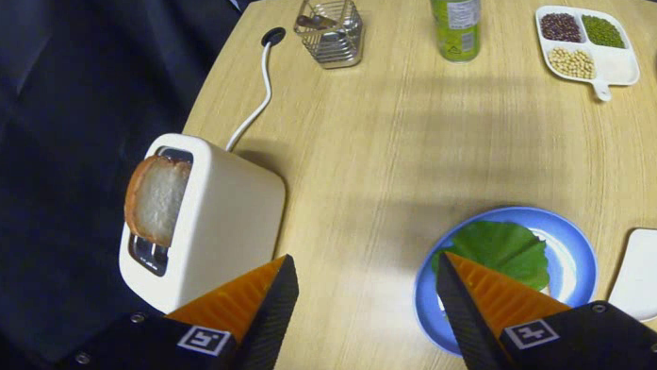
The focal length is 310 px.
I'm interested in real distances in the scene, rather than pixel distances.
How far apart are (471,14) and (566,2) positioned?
28.0 cm

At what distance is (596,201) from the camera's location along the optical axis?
0.874 feet

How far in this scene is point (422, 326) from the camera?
0.936 ft

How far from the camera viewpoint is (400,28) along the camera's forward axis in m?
0.435

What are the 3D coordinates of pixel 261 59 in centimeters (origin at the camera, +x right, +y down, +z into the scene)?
(-13.4, -26.7, 53.6)

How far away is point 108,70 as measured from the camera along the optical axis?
0.652 metres

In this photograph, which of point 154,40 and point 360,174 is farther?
point 154,40

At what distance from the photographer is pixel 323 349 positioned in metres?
0.357

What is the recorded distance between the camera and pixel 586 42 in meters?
0.287

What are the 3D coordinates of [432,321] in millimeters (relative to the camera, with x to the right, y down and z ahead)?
(106, 176, 296)

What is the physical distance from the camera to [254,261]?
0.373m

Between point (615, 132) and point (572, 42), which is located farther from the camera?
point (572, 42)

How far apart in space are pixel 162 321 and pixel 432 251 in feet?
0.915

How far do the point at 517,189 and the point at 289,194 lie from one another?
295 millimetres

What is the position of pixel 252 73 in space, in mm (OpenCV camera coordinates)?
(-150, -235, 537)

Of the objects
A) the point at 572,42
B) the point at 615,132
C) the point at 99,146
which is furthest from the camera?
the point at 99,146

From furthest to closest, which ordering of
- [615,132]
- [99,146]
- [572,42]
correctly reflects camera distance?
1. [99,146]
2. [572,42]
3. [615,132]

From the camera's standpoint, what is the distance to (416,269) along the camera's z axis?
0.340 meters

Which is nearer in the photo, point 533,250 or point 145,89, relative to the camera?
point 533,250

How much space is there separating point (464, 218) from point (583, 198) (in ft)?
0.506

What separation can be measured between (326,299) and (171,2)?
93.2 cm

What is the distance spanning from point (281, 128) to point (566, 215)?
421 millimetres

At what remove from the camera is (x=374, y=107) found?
416 millimetres
